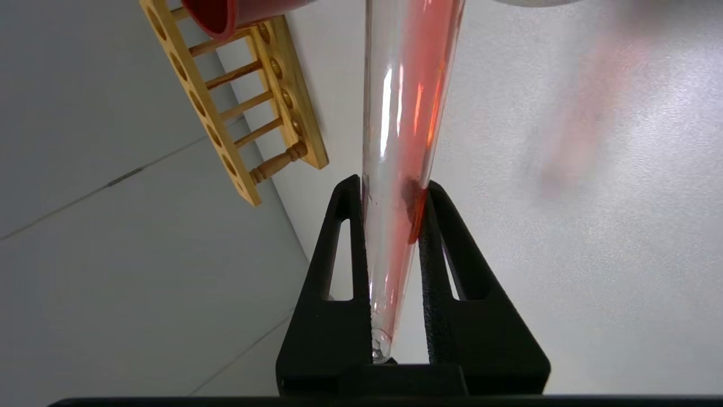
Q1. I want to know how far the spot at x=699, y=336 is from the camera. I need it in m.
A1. 0.156 m.

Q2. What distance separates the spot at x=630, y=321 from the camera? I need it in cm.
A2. 18.1 cm.

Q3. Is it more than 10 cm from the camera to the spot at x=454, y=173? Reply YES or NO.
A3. YES.

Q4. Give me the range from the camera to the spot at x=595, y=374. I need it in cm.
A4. 22.4 cm.

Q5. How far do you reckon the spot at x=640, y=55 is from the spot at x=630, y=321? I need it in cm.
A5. 13.2 cm.

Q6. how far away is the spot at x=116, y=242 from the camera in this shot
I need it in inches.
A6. 19.5 in.

